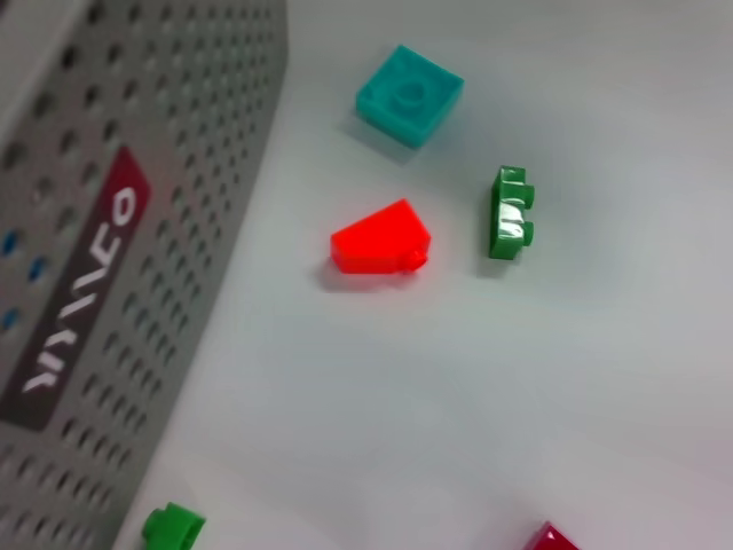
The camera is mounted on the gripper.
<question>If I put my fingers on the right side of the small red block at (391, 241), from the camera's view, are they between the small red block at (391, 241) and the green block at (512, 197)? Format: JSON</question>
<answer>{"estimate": "yes"}</answer>
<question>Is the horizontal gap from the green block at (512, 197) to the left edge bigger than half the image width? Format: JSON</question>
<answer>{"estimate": "yes"}</answer>
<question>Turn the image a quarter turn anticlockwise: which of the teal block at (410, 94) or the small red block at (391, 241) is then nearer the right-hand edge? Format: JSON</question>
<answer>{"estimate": "the small red block"}</answer>
